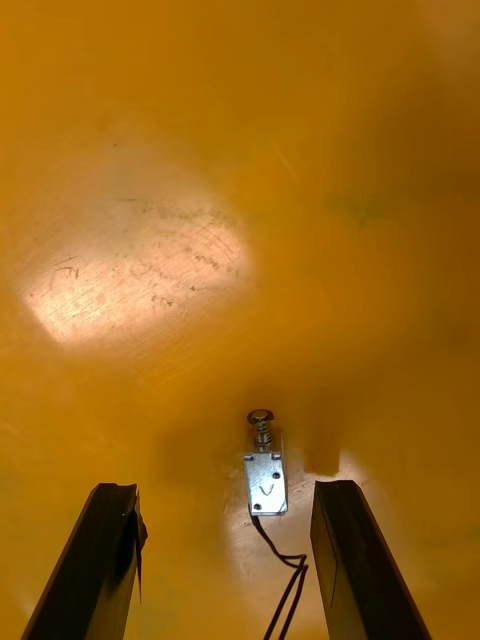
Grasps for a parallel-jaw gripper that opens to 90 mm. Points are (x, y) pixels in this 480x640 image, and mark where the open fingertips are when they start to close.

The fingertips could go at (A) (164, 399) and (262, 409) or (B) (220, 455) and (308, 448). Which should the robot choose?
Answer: B

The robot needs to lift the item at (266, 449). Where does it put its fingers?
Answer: [[208, 450], [323, 451]]

